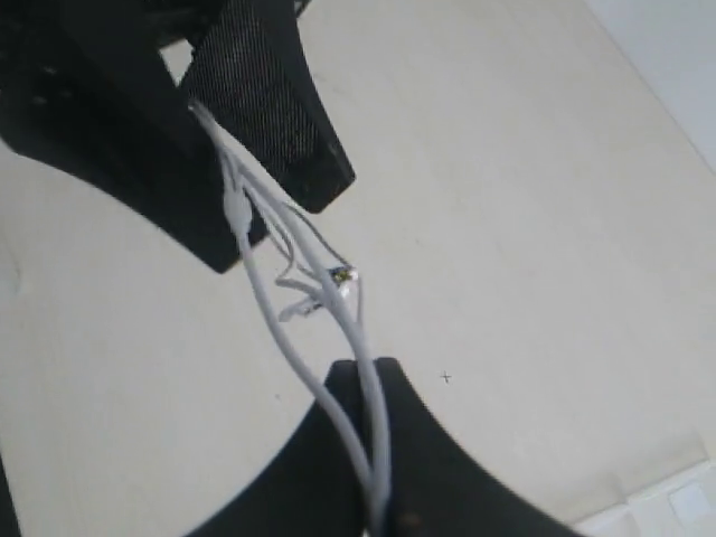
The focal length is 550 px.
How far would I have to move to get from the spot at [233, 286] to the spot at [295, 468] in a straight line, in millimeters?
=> 397mm
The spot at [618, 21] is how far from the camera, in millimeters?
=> 637mm
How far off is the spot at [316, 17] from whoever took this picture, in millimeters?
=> 583mm
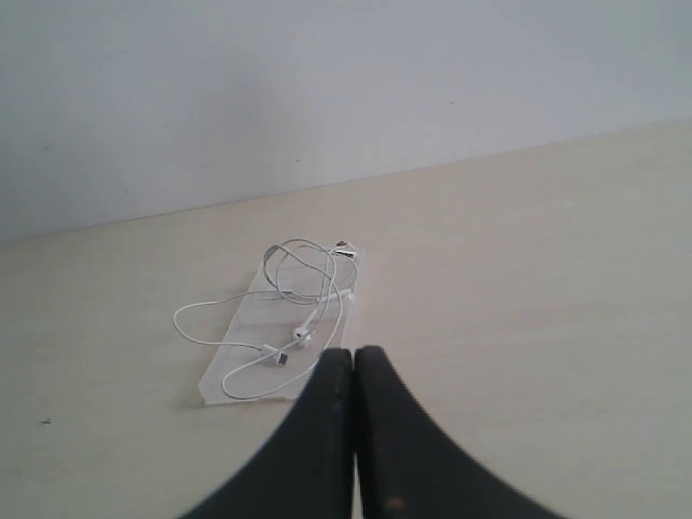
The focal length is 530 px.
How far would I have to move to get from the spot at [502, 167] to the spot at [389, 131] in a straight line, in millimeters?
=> 145mm
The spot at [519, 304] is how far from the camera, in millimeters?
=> 432mm
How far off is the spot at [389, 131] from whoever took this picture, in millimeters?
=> 669mm
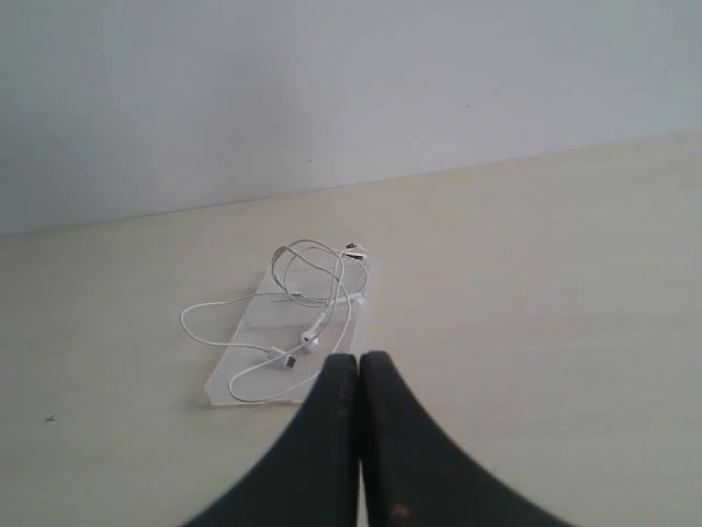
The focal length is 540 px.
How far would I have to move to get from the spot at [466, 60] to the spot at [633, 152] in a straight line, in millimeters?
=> 228mm
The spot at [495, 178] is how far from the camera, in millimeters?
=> 654mm
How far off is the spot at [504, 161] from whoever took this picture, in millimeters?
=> 689mm
